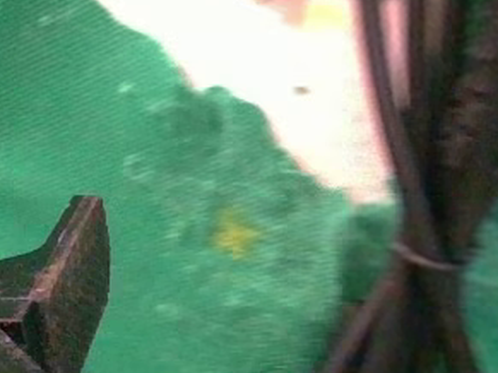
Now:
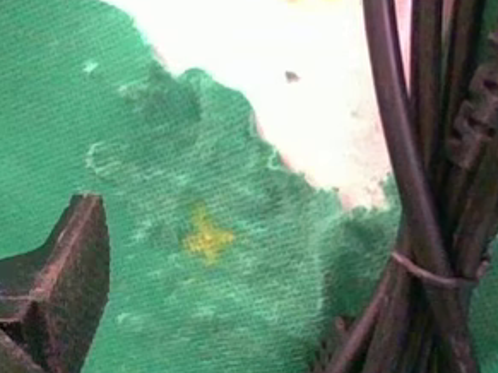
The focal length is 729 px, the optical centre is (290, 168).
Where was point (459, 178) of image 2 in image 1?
[449, 175]
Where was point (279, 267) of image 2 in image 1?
[298, 259]
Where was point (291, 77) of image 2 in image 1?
[301, 91]
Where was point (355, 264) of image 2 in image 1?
[364, 254]
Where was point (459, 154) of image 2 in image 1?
[447, 154]
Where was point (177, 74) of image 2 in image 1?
[201, 92]
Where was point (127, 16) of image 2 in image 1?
[155, 42]
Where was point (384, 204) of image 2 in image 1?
[387, 200]
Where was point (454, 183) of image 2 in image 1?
[445, 180]
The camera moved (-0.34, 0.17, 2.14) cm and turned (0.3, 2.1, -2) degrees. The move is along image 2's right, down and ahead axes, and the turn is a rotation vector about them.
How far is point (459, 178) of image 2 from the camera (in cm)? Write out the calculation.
In image 1: (449, 175)
Lens distortion: small
Corrected for the turn = (449, 175) rotated by (-0.3, -2.1, 2) degrees = (421, 184)
Shift in x = 421 − 459 = -38 px
Pixels from centre = 421 − 290 = 131 px
Depth = (focal length × move right − pixels from centre × move ahead) ÷ shift = (729 × (-0.34) − 131 × 2.14) ÷ (-38) = (-247.86 − 280.34) ÷ (-38) = -528.2 ÷ (-38) = 13.9 cm
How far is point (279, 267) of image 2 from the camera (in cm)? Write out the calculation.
In image 1: (298, 259)
Lens distortion: small
Corrected for the turn = (298, 259) rotated by (-0.3, -2.1, 2) degrees = (268, 263)
Shift in x = 268 − 279 = -11 px
Pixels from centre = 268 − 290 = -22 px
Depth = (focal length × move right − pixels from centre × move ahead) ÷ shift = (729 × (-0.34) − (-22) × 2.14) ÷ (-11) = (-247.86 − (-47.08)) ÷ (-11) = -200.78 ÷ (-11) = 18.3 cm
